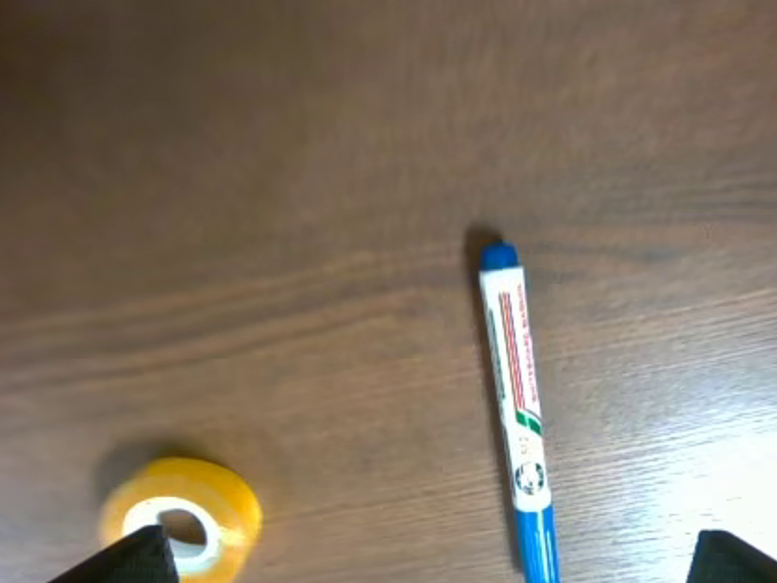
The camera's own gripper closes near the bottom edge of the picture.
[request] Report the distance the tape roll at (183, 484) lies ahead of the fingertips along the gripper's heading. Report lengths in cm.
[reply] 11.5
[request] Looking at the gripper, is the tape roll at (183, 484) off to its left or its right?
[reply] left
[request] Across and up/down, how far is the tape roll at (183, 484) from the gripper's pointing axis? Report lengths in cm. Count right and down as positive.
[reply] (-9.8, 7.8)
